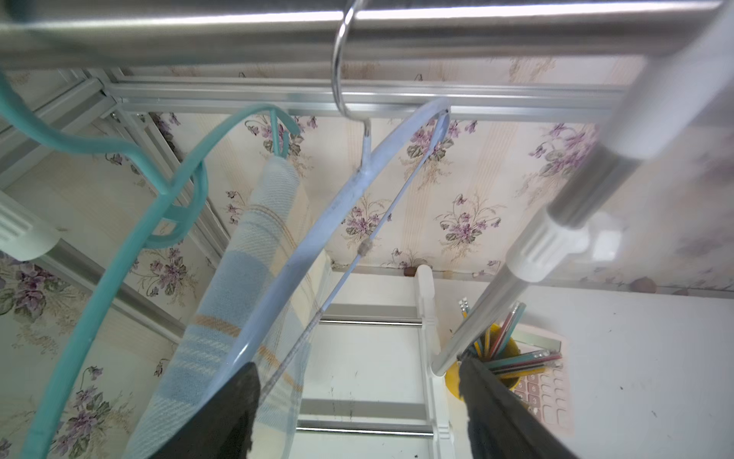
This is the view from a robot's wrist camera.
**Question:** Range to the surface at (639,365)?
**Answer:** 476mm

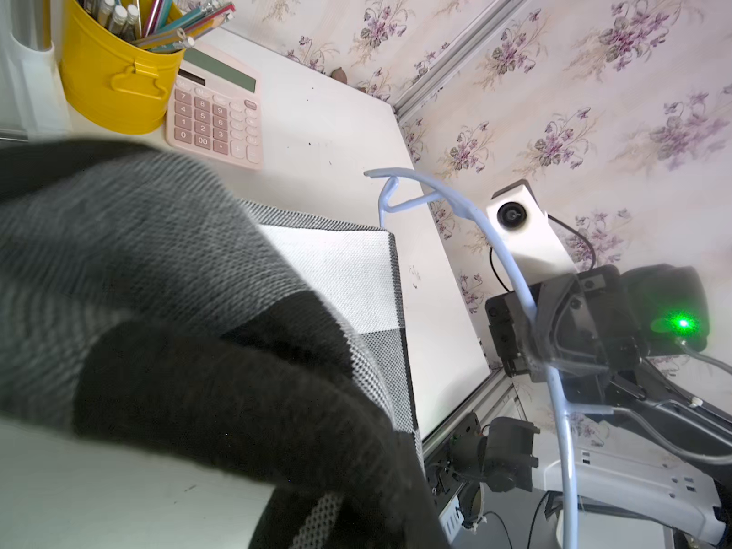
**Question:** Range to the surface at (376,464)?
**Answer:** 70mm

